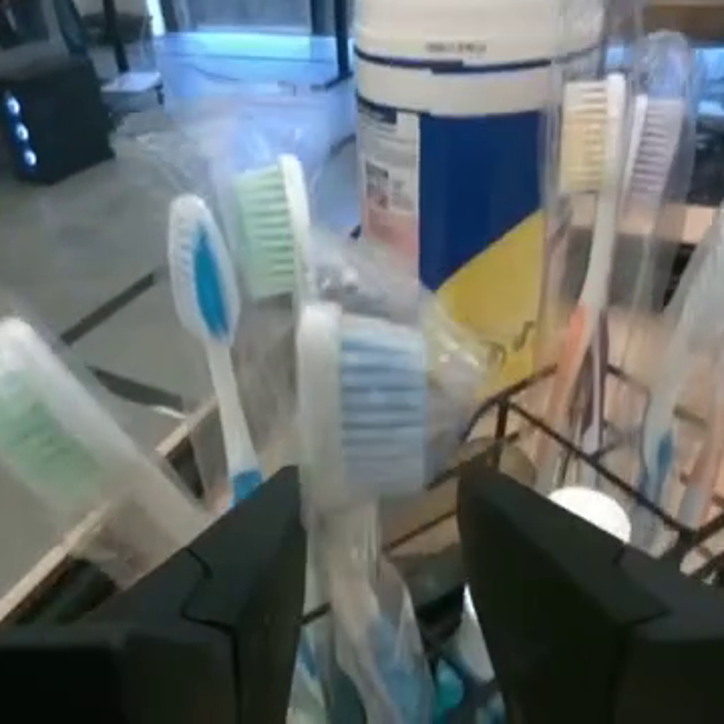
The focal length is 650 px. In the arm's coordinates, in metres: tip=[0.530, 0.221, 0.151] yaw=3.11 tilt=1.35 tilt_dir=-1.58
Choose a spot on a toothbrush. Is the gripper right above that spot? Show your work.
Toothbrush: pixel (202, 274)
Going straight down, the gripper lands at: (390, 489)
Gap right in the image ≈ -0.035 m
Gap up in the image ≈ 0.041 m
Image right, in the arm's axes = (cos(yaw), sin(yaw)) = (cos(3.11), sin(3.11)) = (-1.000, 0.032)
Image up, in the arm's axes = (-sin(yaw), cos(yaw)) = (-0.032, -1.000)
Move = gap right * image right + gap up * image up = -0.035 * (-1.000, 0.032) + 0.041 * (-0.032, -1.000) = (0.034, -0.042) m
Target = tip + move = (0.530, 0.221) + (0.034, -0.042) = (0.564, 0.179) m
Distance to move = sqrt(0.034^2 + (-0.042)^2) = 0.054 m
Lined up (within 0.02 m)? 0.054 >= 0.02, so no
